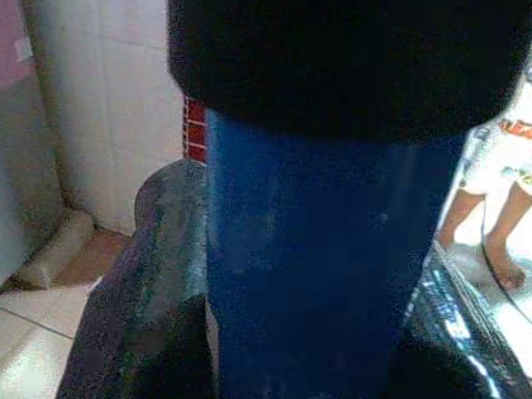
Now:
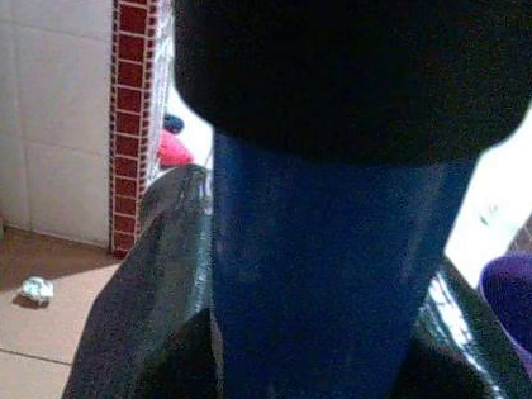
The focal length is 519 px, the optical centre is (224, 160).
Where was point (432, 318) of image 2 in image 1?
on the gripper
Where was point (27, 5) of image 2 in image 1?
[111, 20]
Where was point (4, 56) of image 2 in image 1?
[94, 67]
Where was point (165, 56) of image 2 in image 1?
hidden
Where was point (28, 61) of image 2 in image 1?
[113, 72]
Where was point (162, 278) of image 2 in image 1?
on the gripper
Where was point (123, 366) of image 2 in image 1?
on the gripper
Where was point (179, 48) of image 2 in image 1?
moved
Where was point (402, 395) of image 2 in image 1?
on the gripper
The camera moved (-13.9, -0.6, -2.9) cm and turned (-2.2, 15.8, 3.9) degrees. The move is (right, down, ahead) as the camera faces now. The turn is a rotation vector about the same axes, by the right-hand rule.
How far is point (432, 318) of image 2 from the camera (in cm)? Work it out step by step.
Same point in image 1: it moves with the camera, so can't triangulate
Depth by eye ≈ 6.2 cm
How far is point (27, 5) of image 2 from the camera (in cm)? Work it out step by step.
Same point in image 1: (111, 20)
Lens distortion: small
Without the rotation = (111, 20) rotated by (2.2, -15.8, -3.9) degrees = (-67, -4)
Parallax in x = -67 − 27 = -94 px
Pixels from centre = -67 − 224 = -291 px
Depth = (focal length × move right − pixels from centre × move ahead) / parallax = (519 × (-13.9) − (-291) × (-2.9)) / (-94) = (-7214.1 − 843.9) / (-94) = -8058 / (-94) = 85.7 cm
